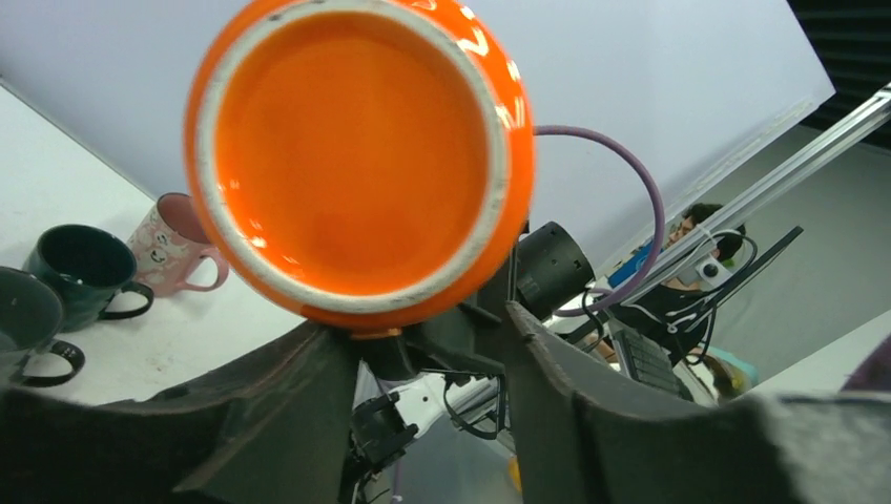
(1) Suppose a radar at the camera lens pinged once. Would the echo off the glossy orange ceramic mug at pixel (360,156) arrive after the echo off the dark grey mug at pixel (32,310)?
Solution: no
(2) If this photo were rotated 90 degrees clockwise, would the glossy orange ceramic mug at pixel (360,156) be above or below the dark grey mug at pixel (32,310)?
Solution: below
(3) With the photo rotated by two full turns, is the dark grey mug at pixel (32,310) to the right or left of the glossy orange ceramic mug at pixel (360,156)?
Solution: left
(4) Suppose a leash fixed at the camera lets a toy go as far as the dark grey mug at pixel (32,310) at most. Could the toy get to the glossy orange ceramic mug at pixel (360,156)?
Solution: yes
